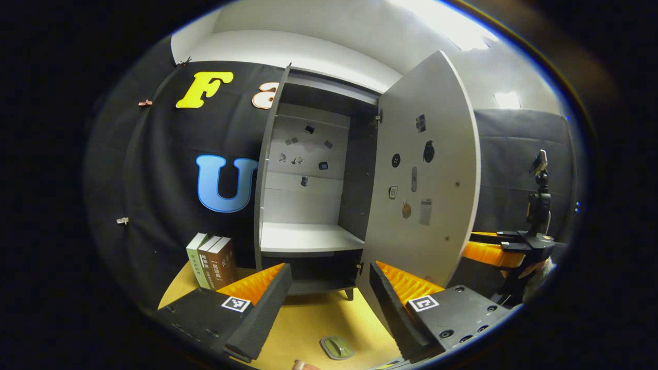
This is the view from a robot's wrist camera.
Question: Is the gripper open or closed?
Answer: It is open.

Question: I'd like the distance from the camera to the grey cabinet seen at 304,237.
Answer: 22.1 inches.

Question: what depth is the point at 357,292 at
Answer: 23.4 inches.

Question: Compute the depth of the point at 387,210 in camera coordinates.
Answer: 17.5 inches.

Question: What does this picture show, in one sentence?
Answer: It shows a gripper in front of an open, mostly empty cabinet, with colourful letters on black fabric and a few books to the left.

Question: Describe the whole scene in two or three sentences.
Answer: A fisheye view looks past two dark gripper jaws with orange inner surfaces toward a grey and white cabinet whose door is swung open. Black fabric hangs behind it, with a yellow F, a blue U and another letter on the left, and some books stand below them. The surface underneath is yellowish, with a small greenish object lying on it.

